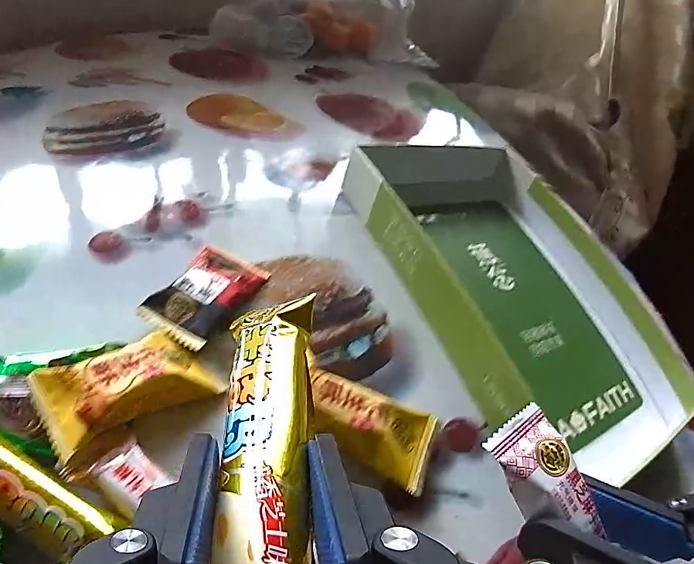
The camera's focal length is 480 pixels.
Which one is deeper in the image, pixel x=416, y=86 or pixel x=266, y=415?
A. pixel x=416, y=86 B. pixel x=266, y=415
A.
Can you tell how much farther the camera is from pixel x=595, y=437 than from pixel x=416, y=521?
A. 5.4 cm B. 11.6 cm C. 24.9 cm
A.
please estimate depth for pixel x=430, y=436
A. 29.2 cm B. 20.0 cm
B.
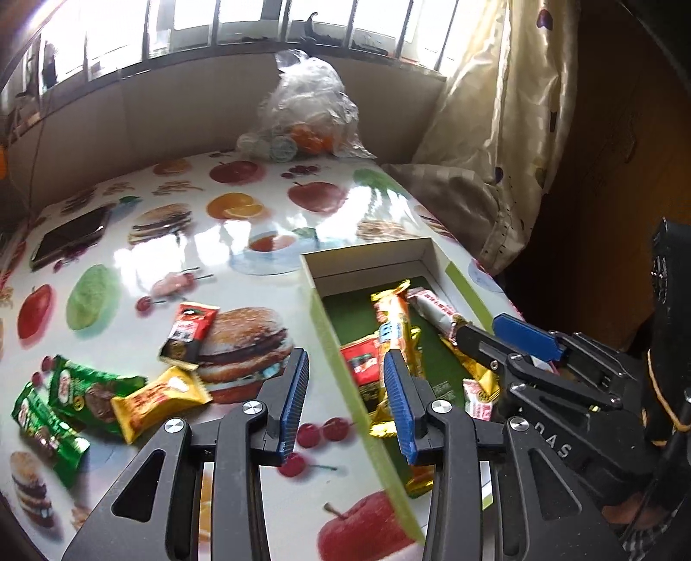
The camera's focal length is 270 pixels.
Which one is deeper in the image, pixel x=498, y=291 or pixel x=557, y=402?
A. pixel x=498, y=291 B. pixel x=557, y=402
A.
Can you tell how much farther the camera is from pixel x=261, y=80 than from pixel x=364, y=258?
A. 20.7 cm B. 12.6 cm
B.
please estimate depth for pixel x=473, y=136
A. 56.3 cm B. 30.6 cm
A.
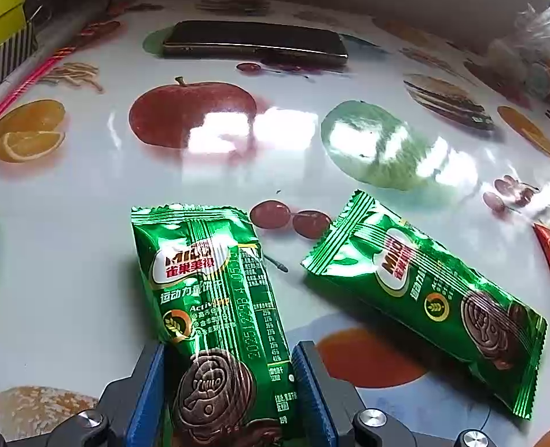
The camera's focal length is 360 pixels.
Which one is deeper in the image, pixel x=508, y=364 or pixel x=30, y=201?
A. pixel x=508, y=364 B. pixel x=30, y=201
B.
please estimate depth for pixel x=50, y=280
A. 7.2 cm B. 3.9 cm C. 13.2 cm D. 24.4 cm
C.
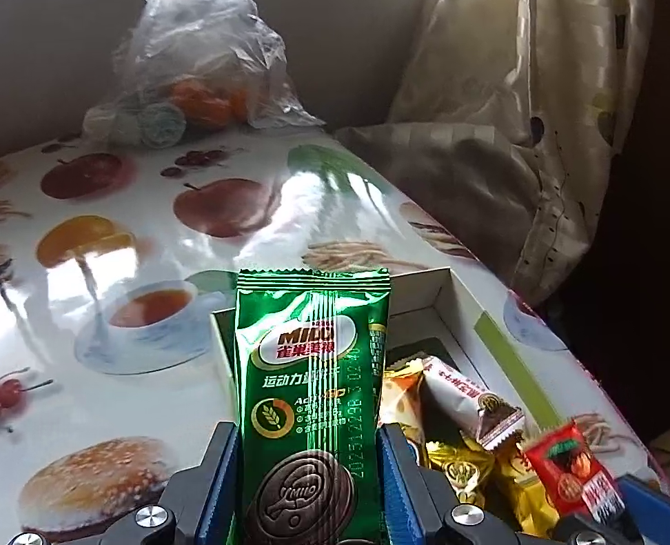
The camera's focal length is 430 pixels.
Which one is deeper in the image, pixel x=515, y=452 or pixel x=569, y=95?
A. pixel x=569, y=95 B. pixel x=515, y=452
A.
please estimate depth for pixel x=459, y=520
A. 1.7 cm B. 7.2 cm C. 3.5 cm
B.
